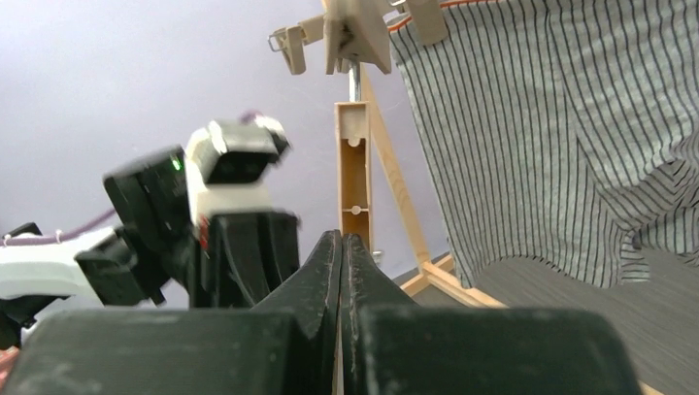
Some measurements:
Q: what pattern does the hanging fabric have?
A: Thin dark stripes on light grey
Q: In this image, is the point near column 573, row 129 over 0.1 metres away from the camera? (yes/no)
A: Yes
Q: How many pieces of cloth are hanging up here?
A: There's one piece of cloth hanging, on the right.
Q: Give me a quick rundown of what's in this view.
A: A dark gripper fills the bottom of the frame, with a wooden frame and a hanging piece of fabric behind it on the right. On the left there's a blurry black and white robot arm in front of a plain pale wall.
